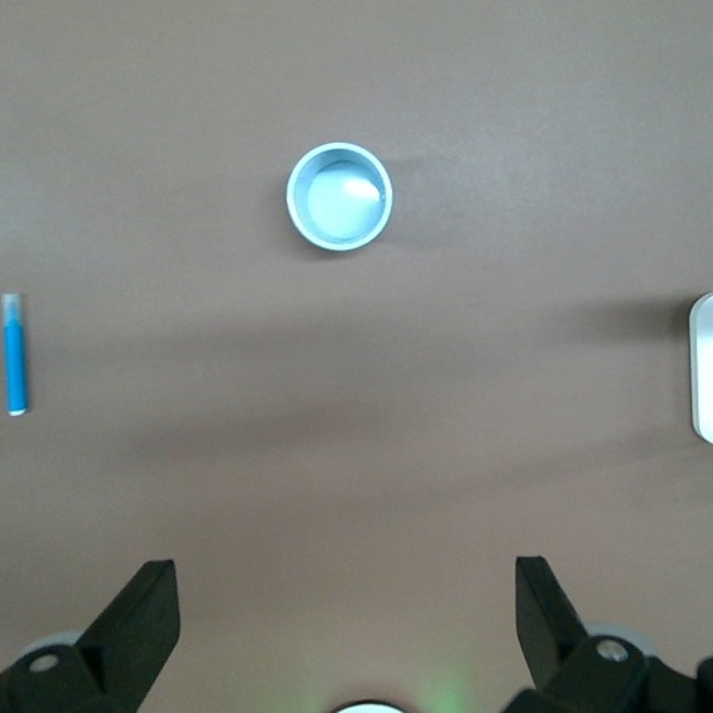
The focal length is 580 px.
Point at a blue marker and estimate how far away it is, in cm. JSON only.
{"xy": [17, 392], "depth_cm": 61.5}
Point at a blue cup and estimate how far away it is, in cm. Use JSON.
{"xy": [340, 186], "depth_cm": 57.3}
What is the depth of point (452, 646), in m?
0.695
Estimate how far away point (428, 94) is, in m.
0.565
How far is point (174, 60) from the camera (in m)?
0.557
